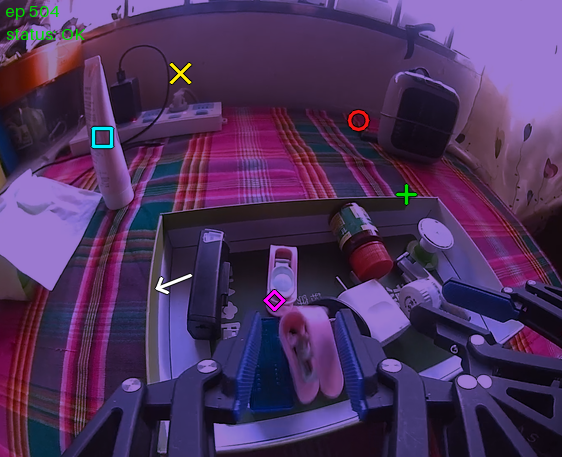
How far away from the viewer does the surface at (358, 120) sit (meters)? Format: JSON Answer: {"result_m": 0.455}
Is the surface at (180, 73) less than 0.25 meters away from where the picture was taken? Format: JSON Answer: {"result": false}
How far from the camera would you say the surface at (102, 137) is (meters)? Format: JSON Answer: {"result_m": 0.167}
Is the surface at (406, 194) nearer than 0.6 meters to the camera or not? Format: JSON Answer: {"result": true}
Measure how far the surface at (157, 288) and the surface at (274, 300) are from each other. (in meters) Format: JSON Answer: {"result_m": 0.069}
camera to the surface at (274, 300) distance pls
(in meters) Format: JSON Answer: {"result_m": 0.141}
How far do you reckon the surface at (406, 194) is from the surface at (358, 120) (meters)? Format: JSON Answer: {"result_m": 0.243}
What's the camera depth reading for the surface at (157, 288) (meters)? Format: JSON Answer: {"result_m": 0.134}
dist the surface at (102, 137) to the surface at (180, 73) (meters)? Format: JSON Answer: {"result_m": 0.352}
